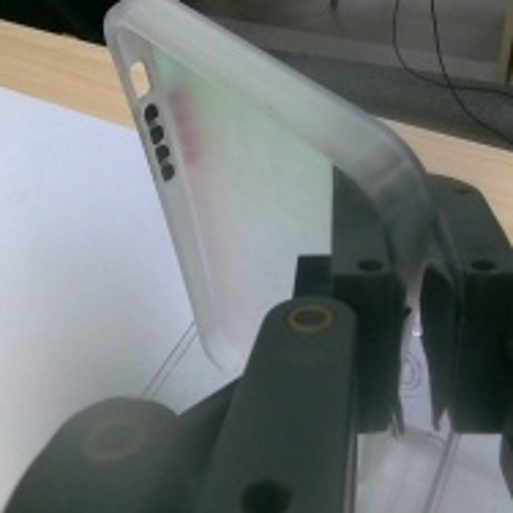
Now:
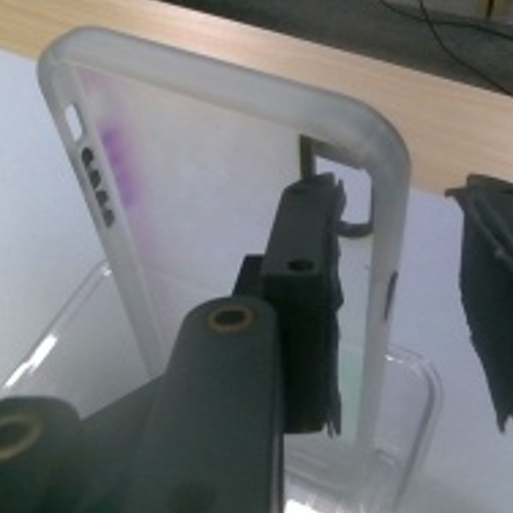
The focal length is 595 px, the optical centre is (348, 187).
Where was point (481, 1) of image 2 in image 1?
[501, 67]
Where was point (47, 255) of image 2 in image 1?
[154, 283]
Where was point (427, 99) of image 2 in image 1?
[456, 158]
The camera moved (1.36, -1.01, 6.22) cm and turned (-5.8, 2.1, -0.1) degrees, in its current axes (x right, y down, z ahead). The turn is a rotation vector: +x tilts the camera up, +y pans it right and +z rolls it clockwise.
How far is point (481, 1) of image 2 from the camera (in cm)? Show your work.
Match in image 1: (501, 67)
Lens distortion: small
Without the rotation = (501, 67) rotated by (5.8, -2.1, 0.1) degrees = (482, 4)
Disparity in y = 4 − 1 = 3 px, too small to triangulate
Estimated depth ≈ 145.9 cm
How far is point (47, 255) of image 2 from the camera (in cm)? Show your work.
Match in image 1: (154, 283)
Lens distortion: small
Without the rotation = (154, 283) rotated by (5.8, -2.1, 0.1) degrees = (132, 222)
Disparity in x = 132 − 47 = 85 px
Pixels from centre = 132 − 348 = -216 px
Depth = (focal length × move right − pixels from centre × move ahead) / disparity = (595 × 1.36 − (-216) × 6.22) / 85 = (809.2 − (-1343.52)) / 85 = 2152.72 / 85 = 25.3 cm
